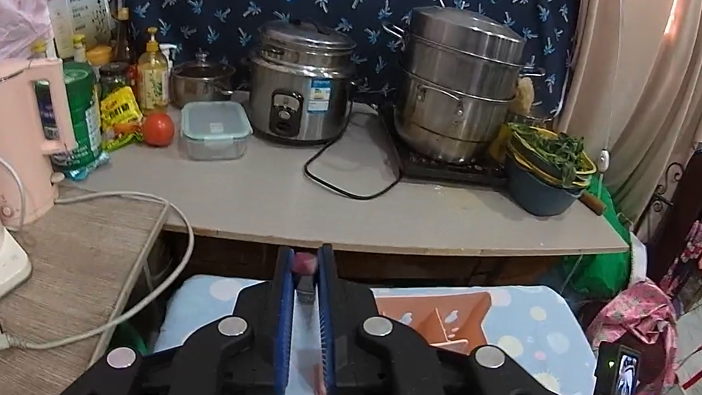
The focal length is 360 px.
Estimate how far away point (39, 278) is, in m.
0.377
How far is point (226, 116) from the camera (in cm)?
79.6
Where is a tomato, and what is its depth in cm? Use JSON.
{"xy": [158, 129], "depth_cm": 75.4}
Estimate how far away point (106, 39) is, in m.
0.906
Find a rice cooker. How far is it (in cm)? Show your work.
Pixel: (300, 87)
Opposite edges: (250, 78), (350, 90)
Apparent span = √((350 − 250)² + (90 − 78)²) = 101 px
Actual span ≈ 23.2 cm
Distance from the camera = focal length × actual span / apparent span = 360 × 23.2 / 101 = 82.7 cm
